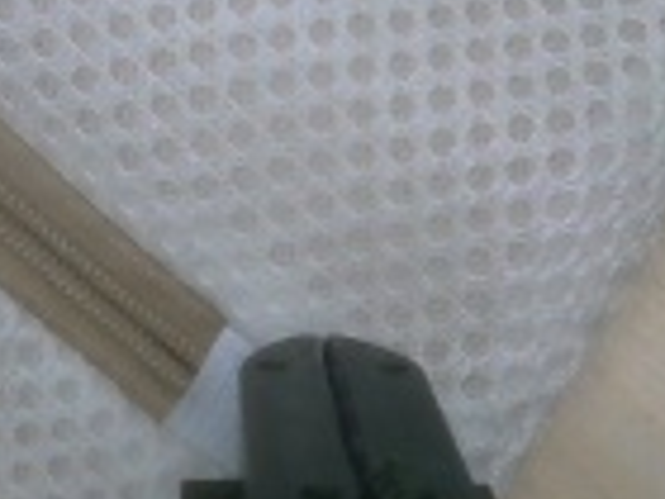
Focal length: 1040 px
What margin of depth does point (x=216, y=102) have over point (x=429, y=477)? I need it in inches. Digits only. 1.7
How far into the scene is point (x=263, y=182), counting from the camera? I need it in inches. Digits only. 4.5
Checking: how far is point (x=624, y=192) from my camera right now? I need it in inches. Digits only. 4.6
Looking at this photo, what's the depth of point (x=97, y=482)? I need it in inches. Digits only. 3.8
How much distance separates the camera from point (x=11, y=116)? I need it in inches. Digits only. 4.6
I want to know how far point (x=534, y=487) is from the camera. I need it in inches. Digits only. 4.3
